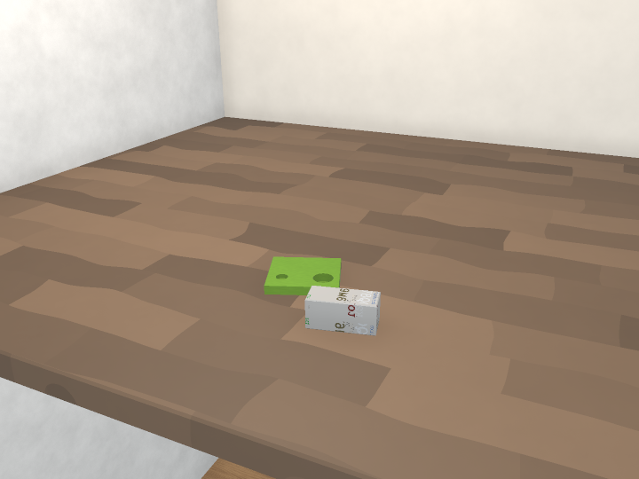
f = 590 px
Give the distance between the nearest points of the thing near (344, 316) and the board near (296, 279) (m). 0.03
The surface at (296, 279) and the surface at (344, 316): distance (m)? 0.09
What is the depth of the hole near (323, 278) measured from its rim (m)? 0.01
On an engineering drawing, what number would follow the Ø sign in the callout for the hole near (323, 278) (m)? 0.02
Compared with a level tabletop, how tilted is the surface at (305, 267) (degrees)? 0
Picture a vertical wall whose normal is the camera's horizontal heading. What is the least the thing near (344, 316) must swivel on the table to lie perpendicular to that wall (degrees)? 78
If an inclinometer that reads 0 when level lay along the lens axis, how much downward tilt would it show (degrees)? 23
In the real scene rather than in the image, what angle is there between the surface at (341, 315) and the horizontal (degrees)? 90
